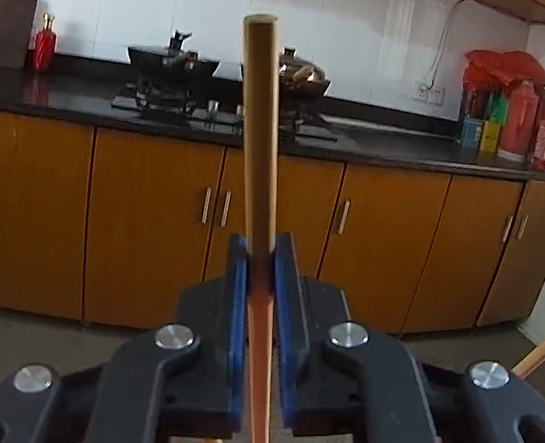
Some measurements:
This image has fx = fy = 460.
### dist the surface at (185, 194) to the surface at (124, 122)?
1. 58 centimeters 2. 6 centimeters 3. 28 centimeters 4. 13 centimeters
3

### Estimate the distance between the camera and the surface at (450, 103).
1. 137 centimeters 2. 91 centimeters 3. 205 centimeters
3

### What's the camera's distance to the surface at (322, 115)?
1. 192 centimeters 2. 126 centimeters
1

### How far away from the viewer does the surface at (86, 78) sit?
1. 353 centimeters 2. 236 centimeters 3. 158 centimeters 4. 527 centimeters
3

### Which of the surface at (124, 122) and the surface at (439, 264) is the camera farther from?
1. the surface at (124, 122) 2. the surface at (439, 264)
2

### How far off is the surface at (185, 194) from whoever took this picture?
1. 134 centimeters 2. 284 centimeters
1

